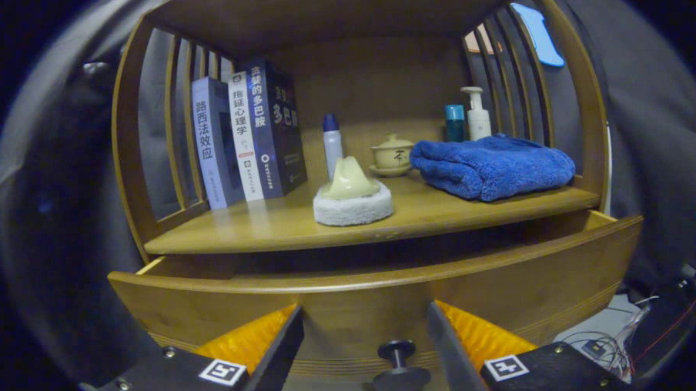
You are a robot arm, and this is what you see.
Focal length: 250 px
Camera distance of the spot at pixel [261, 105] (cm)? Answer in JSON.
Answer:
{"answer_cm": 36.0}
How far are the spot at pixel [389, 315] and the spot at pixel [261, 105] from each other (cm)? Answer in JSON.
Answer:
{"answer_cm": 37.1}
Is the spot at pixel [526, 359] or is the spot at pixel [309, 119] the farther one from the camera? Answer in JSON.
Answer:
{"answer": "spot at pixel [309, 119]"}
